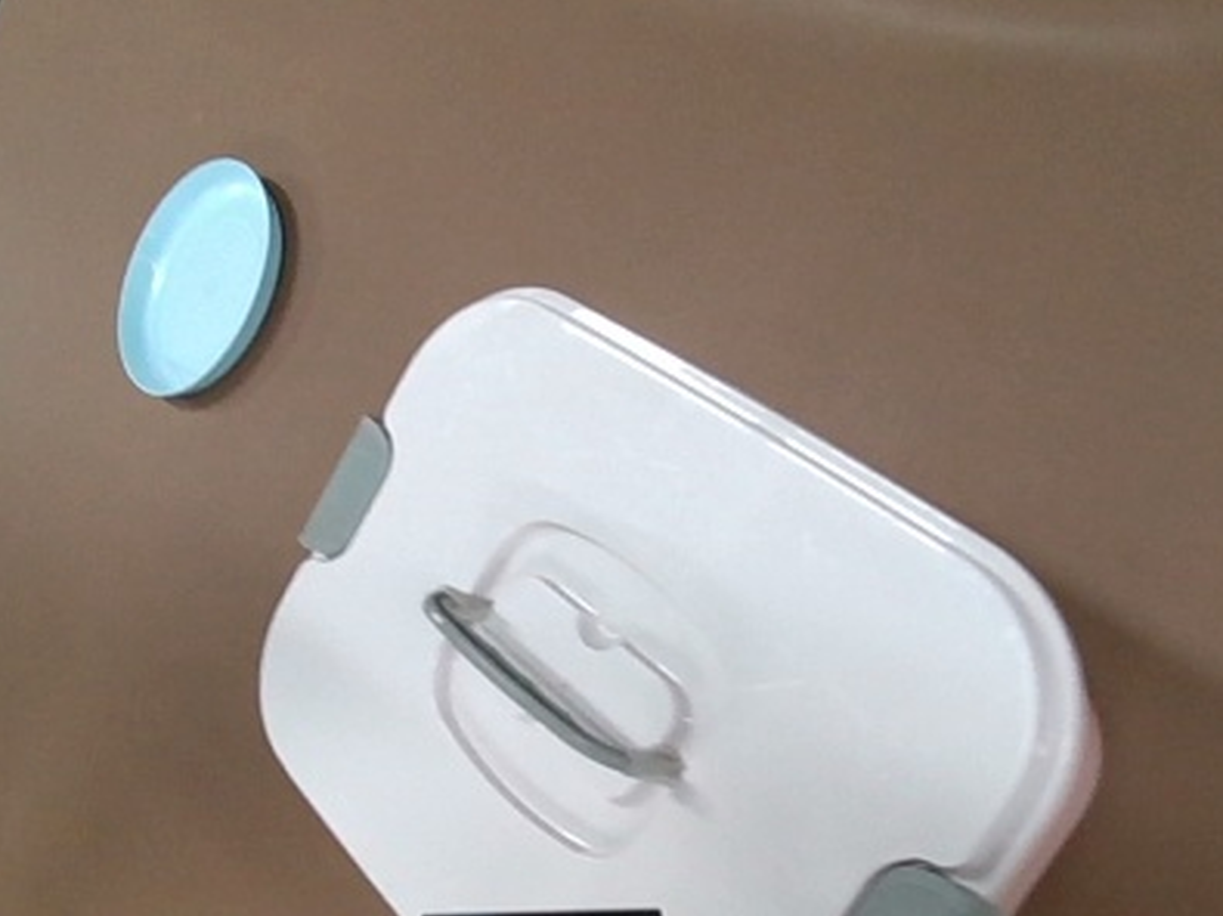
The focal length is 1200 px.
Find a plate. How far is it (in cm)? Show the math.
Position in the image: (202, 273)
Opposite edges: (145, 390), (253, 174)
Size in the image = √((253 - 145)² + (390 - 174)²) = 241 px
Physical size ≈ 18.4 cm
Depth = focal length · physical size / size in the image = 1200 · 18.4 / 241 = 91.6 cm
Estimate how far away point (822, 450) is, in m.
0.40
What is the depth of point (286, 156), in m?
0.90
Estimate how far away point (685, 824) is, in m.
0.40
